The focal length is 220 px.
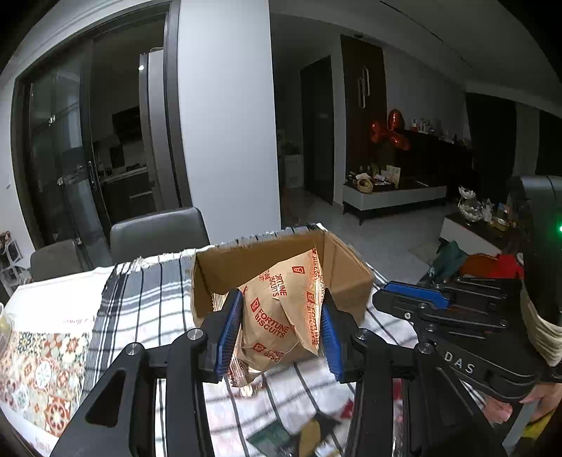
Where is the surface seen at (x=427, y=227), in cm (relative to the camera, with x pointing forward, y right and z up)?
(223.0, 185.6, 14.4)

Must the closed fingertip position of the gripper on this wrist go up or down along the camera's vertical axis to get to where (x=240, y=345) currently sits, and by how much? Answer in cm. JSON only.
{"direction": "down", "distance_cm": 2.1}

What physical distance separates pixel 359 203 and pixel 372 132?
911 mm

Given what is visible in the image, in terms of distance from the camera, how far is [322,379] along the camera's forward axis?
277 mm

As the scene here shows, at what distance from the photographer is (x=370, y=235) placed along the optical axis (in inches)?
83.98

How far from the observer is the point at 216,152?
3.990 feet

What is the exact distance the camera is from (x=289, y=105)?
10.373 ft

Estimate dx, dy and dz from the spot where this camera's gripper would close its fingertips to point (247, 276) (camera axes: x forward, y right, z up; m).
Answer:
(0.242, -0.055, -0.031)

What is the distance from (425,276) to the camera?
0.529 m

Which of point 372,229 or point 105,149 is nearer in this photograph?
point 372,229

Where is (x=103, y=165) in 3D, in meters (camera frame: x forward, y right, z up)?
(2.617, -2.970, 1.253)

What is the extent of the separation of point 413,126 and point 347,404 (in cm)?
324.5

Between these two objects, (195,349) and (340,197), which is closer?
(195,349)

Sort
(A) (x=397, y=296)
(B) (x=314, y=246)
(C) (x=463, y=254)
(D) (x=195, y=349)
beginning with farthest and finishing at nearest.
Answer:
1. (C) (x=463, y=254)
2. (B) (x=314, y=246)
3. (A) (x=397, y=296)
4. (D) (x=195, y=349)

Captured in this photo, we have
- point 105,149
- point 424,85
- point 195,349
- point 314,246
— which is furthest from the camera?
point 105,149

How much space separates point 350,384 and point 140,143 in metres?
3.825

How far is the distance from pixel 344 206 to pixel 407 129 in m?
1.465

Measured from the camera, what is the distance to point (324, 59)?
2.045m

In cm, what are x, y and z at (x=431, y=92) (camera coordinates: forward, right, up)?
(217.0, 243.8, 232.1)

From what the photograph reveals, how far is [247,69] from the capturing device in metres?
1.016

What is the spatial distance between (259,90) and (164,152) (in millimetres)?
732

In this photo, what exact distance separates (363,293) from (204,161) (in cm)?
124.2

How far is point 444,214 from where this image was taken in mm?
2556

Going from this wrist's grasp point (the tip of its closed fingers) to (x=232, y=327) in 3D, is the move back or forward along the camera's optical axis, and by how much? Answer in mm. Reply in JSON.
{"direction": "back", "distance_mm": 42}

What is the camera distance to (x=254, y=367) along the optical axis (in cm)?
10.6

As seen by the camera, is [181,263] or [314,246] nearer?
[314,246]

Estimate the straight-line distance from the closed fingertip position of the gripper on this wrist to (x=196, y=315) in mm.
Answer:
135
